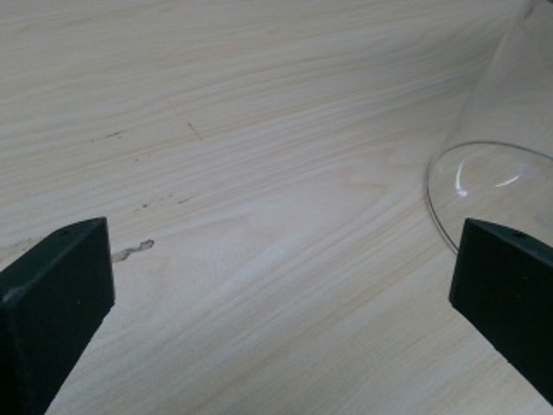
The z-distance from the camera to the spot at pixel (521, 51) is 0.173 m.
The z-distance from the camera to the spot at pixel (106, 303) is 0.087 m.
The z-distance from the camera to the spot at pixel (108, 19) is 0.304 m.
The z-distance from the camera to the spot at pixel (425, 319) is 0.175 m.
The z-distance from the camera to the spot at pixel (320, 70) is 0.304 m.
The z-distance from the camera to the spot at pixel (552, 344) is 0.074 m.
